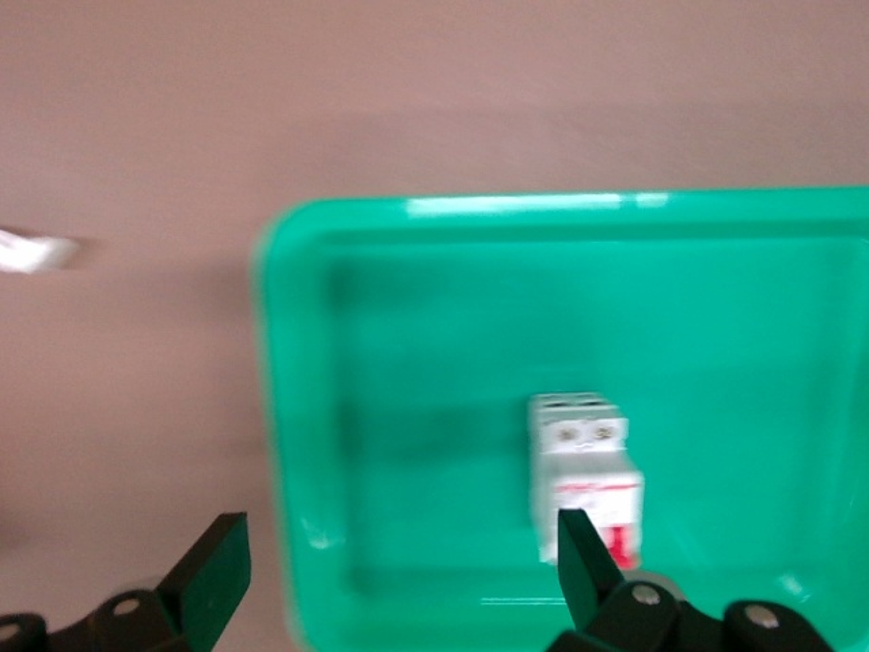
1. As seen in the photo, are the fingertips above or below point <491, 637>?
The fingertips appear above point <491, 637> in the photo.
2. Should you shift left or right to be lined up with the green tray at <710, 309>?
Going by the photo, right.
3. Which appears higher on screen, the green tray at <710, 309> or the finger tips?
The green tray at <710, 309> is higher in the picture.
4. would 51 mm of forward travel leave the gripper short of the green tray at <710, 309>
Yes.
